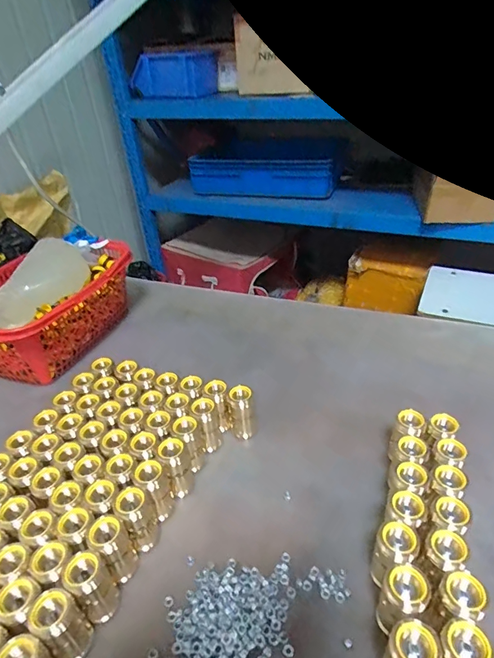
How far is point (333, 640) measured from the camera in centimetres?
32.6

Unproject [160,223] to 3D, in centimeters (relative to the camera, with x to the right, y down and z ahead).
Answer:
(-32.6, -39.8, 156.5)

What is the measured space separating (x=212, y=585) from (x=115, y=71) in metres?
1.410

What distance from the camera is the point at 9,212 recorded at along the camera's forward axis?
1.001 m

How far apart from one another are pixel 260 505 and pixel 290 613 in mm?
100

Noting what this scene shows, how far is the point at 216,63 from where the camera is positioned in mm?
1242

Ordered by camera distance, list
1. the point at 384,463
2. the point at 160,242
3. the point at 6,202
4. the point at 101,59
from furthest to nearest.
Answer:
the point at 160,242 → the point at 101,59 → the point at 6,202 → the point at 384,463

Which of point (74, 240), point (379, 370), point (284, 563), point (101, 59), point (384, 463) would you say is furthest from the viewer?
point (101, 59)

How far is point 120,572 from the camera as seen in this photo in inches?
14.43

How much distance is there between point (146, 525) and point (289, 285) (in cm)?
146.3

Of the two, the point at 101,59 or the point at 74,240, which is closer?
the point at 74,240

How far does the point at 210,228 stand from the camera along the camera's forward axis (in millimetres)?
1664

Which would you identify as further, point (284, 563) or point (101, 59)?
point (101, 59)

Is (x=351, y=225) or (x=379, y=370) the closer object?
(x=379, y=370)

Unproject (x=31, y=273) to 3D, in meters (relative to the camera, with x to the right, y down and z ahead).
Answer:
(-0.327, -0.084, 0.628)

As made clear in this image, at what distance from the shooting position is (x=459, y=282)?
1029 mm

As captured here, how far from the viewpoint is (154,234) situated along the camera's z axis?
5.139ft

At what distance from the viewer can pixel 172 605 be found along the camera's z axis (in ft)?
1.154

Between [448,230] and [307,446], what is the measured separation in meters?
0.901

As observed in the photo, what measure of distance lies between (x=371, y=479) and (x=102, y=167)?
1379 millimetres

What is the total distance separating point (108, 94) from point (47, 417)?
121.5 cm

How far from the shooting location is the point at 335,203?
1.301m

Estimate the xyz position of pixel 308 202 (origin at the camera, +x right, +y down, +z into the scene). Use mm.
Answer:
(199, -407, 1337)
